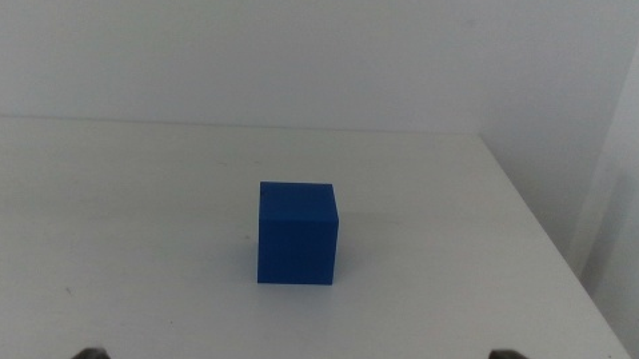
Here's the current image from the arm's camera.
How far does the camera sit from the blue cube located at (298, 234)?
38.0 centimeters

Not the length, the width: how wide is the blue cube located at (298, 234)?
5.0 centimeters

